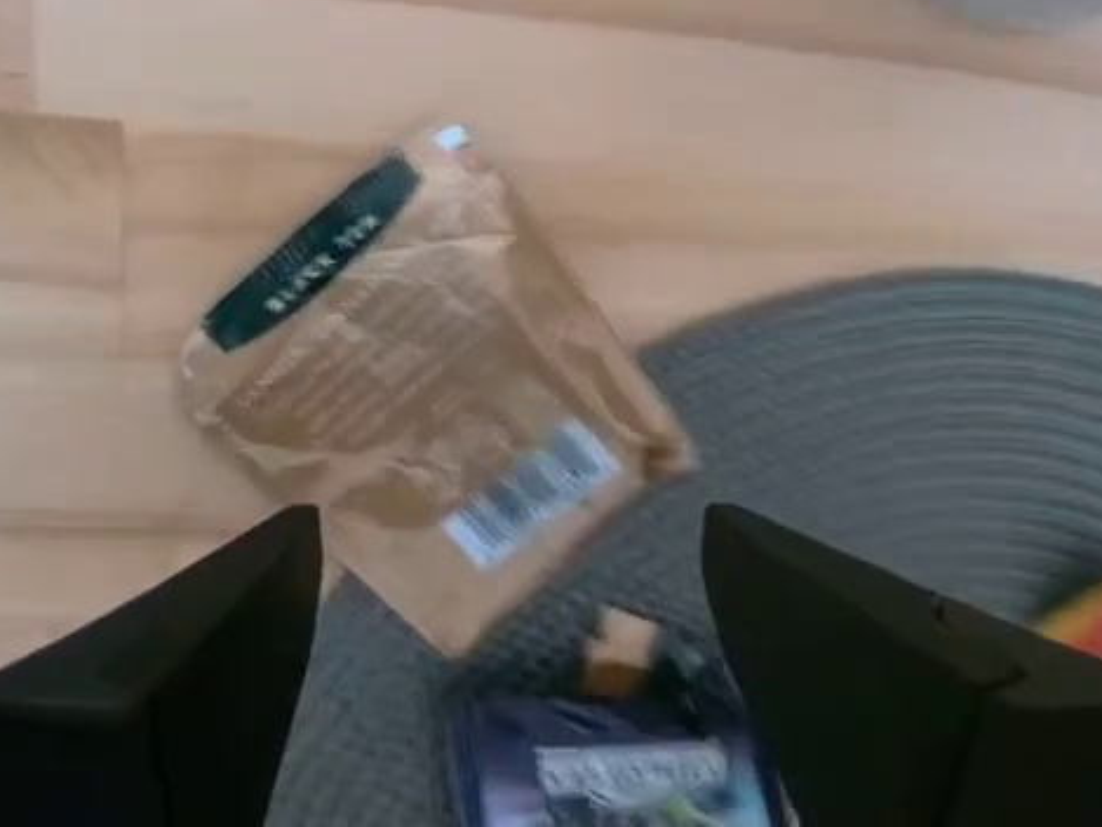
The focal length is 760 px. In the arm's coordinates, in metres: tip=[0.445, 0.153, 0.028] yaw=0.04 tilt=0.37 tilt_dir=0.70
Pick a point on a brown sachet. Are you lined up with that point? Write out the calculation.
Brown sachet: at (419, 384)
Where the gripper would land: (465, 503)
Offset right in the picture ≈ -0.007 m
Offset up in the picture ≈ 0.020 m
Picture right, in the arm's axes = (cos(yaw), sin(yaw)) = (cos(0.04), sin(0.04)) = (0.999, 0.040)
Picture up, in the arm's axes = (-sin(yaw), cos(yaw)) = (-0.040, 0.999)
Move = offset right × picture right + offset up × picture up = -0.007 × (0.999, 0.040) + 0.020 × (-0.040, 0.999) = (-0.008, 0.020) m
New position = tip + move = (0.445, 0.153) + (-0.008, 0.020) = (0.437, 0.173) m
Distance to move = √((-0.008)² + 0.020²) = 0.022 m
Lined up (within 0.02 m)? 0.022 ≥ 0.02, so no
